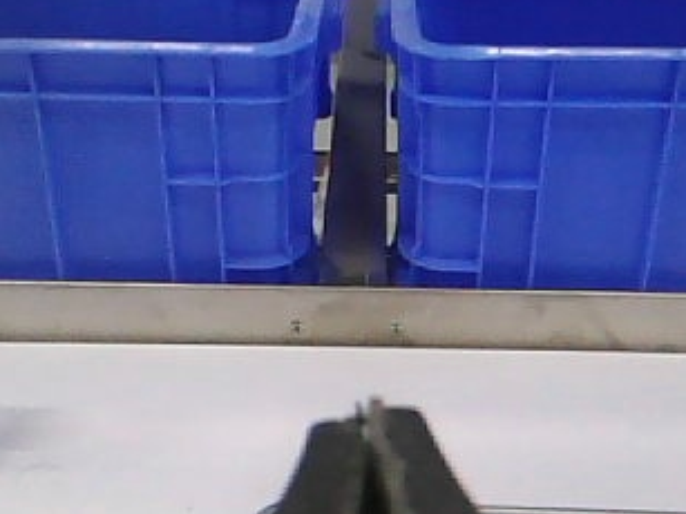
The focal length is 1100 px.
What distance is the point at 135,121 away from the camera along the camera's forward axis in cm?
57.4

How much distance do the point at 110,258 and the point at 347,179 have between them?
0.174 meters

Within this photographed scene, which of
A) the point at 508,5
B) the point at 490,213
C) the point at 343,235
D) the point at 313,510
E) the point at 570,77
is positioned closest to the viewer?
the point at 313,510

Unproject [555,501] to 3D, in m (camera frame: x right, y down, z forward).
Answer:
(0.095, 0.109, 0.501)

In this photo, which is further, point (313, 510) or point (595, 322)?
point (595, 322)

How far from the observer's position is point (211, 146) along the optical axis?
580mm

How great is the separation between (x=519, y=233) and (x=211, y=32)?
1.190 feet

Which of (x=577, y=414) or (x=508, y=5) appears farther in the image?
(x=508, y=5)

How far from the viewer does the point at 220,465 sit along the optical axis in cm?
52.3

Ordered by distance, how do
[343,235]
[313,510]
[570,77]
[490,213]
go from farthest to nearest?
[343,235]
[490,213]
[570,77]
[313,510]

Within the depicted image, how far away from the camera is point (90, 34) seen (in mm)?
860

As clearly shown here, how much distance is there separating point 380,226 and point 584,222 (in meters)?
0.129

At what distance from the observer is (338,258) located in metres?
0.638

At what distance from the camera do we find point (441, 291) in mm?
612

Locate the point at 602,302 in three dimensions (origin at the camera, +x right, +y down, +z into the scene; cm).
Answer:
(14.3, 2.5, 61.1)

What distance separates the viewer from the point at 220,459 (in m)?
0.526

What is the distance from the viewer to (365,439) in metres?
0.107

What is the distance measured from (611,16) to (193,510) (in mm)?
536

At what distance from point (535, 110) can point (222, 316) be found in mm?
209

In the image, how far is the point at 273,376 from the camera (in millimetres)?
596

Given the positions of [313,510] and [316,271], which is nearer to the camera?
[313,510]

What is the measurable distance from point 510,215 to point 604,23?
0.319 m

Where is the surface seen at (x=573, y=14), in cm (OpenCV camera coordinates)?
(17.9, -18.8, 84.6)
